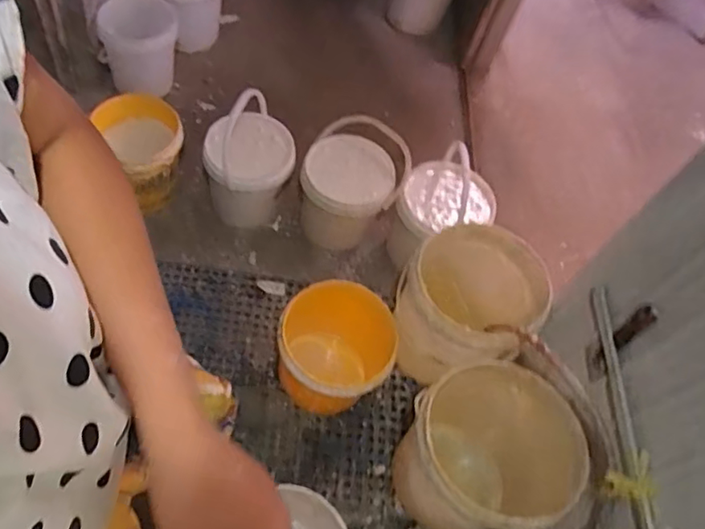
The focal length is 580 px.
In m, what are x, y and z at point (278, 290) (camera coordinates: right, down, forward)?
(-0.227, 0.078, 1.719)

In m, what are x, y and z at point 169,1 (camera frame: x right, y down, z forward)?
(-0.689, -0.986, 2.097)

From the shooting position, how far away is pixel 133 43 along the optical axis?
1.95 meters

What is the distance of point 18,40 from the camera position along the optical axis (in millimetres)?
272

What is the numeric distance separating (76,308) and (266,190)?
4.884ft

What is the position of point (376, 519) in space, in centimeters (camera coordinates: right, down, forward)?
(5.1, 63.6, 147.9)

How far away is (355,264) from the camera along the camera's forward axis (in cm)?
184.7

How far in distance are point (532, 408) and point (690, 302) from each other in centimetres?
44.8

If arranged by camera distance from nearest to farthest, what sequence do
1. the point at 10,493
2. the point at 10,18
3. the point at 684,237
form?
1. the point at 10,493
2. the point at 10,18
3. the point at 684,237

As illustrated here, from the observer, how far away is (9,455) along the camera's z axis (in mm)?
231

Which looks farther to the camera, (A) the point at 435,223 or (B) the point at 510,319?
(A) the point at 435,223

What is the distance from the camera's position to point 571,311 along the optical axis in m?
1.44

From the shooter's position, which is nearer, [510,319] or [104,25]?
[510,319]

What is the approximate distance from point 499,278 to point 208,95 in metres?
1.36

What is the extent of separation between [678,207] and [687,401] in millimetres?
333

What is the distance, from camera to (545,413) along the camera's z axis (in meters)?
1.39

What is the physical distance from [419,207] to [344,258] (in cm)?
28.2

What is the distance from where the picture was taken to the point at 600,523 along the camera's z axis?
3.659ft

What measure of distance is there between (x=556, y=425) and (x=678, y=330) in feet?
1.25

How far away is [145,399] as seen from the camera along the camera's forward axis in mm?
350

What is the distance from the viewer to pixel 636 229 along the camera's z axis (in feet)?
4.08

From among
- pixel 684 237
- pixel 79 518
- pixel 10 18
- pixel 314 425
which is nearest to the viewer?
pixel 10 18
